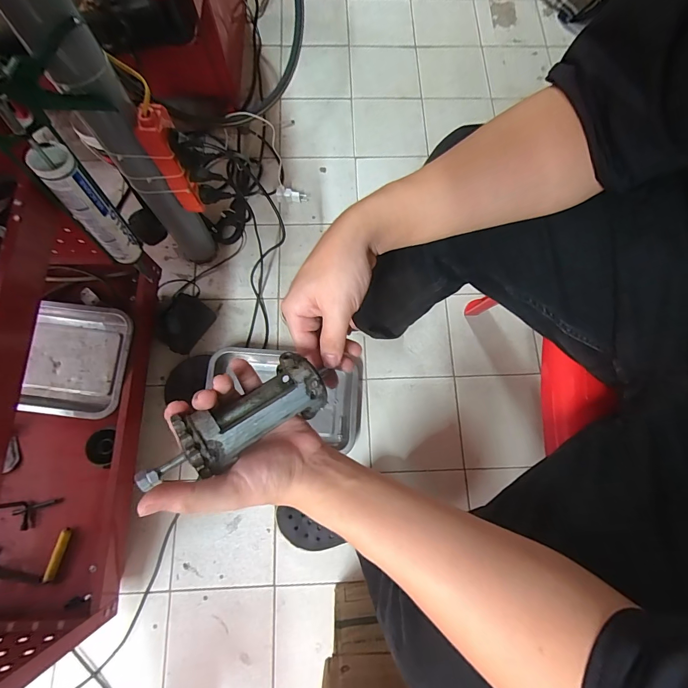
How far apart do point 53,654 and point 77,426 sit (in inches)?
14.44

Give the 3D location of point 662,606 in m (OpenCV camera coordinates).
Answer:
(0.196, 0.162, 0.223)

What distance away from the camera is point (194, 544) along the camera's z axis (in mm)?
764

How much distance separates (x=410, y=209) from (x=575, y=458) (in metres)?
0.265

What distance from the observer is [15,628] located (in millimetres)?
586

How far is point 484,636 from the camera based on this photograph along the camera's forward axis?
0.212 metres

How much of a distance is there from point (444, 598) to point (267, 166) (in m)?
1.014

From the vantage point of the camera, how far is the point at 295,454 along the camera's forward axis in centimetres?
26.7

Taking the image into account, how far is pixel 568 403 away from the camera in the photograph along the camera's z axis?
0.440m

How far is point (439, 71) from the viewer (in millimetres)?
1106

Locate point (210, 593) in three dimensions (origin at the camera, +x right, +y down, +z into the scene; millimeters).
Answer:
(-260, 487, 708)

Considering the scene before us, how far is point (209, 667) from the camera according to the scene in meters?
0.679

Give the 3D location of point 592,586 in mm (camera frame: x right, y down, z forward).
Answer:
(157, 153, 228)

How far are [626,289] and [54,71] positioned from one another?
0.679 metres

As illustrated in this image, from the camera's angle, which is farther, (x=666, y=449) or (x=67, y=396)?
(x=67, y=396)

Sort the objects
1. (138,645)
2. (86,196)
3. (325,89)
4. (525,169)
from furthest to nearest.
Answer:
(325,89), (138,645), (86,196), (525,169)

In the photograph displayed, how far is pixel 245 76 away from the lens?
1018 mm

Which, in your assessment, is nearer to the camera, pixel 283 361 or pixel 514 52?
pixel 283 361

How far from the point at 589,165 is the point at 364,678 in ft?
1.886

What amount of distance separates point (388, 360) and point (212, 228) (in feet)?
1.768

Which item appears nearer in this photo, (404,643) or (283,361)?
(283,361)

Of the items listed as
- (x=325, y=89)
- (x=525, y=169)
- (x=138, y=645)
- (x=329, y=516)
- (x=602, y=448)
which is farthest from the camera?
(x=325, y=89)

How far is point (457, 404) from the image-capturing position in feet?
2.709
